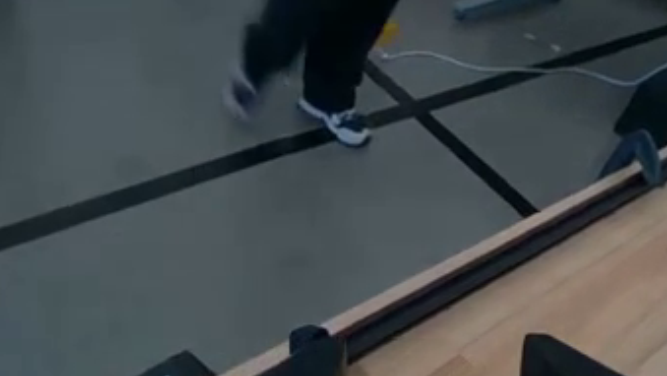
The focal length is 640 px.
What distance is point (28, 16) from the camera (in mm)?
2289

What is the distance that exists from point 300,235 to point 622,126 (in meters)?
1.416

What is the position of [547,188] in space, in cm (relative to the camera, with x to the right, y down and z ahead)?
(71.0, 0.1, 206.9)

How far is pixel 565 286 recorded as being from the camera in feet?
1.835

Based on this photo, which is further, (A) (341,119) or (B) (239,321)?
(A) (341,119)

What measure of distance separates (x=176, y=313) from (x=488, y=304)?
1.097 m

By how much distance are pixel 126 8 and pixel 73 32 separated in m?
0.238

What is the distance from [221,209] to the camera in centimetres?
176.9

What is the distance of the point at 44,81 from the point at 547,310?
1.896m

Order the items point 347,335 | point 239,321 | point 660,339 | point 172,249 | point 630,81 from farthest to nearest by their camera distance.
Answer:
1. point 630,81
2. point 172,249
3. point 239,321
4. point 660,339
5. point 347,335

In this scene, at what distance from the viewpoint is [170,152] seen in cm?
190.8

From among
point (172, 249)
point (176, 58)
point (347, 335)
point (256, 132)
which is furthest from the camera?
point (176, 58)

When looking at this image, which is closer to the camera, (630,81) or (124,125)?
(124,125)

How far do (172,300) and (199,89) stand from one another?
2.809 feet

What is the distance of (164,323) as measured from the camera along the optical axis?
146.7 cm

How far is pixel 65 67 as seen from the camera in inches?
83.44

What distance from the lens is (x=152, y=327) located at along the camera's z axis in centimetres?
145.3

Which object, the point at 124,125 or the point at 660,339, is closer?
the point at 660,339

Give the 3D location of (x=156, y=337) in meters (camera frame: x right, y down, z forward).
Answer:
(-0.394, 0.337, 1.436)

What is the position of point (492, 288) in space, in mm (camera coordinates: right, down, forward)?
(140, 88, 544)

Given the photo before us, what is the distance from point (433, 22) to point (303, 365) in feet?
9.225

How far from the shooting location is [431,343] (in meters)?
0.492

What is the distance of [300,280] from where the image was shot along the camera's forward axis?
1.620m
